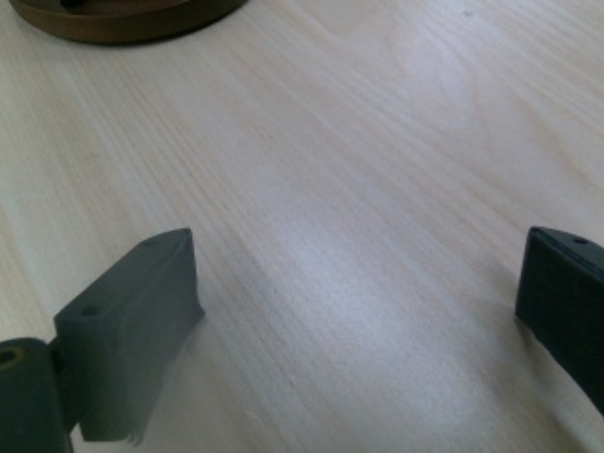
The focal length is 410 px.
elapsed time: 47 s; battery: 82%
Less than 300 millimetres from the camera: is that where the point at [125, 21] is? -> yes
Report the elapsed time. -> The elapsed time is 47 s.
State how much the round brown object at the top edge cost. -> I can't tell what it cost from the photo.
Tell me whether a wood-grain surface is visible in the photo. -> Yes, it is.
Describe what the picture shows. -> Two dark gripper fingers are held open over a pale wood-grain surface, with part of a round brown object at the top left.
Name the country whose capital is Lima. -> Lima is the capital of Peru.
